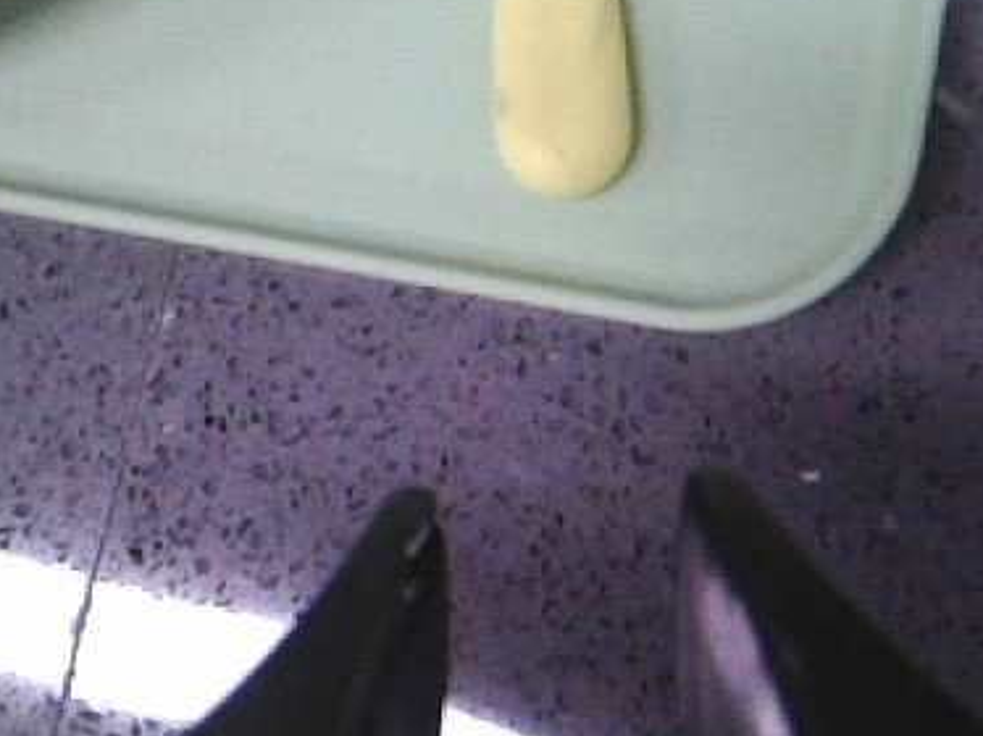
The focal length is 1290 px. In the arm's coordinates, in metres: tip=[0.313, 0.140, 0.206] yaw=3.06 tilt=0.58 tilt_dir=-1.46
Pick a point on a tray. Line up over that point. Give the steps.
Tray: pixel (232, 59)
Where the gripper would land: (655, 543)
Offset right in the picture ≈ -0.069 m
Offset up in the picture ≈ 0.082 m
Picture right, in the arm's axes = (cos(yaw), sin(yaw)) = (cos(3.06), sin(3.06)) = (-0.997, 0.082)
Picture up, in the arm's axes = (-sin(yaw), cos(yaw)) = (-0.082, -0.997)
Move = offset right × picture right + offset up × picture up = -0.069 × (-0.997, 0.082) + 0.082 × (-0.082, -0.997) = (0.062, -0.087) m
New position = tip + move = (0.313, 0.140) + (0.062, -0.087) = (0.375, 0.053) m
Length of the move = √(0.062² + (-0.087)²) = 0.107 m
Lined up already (within 0.02 m)? 0.107 ≥ 0.02, so no
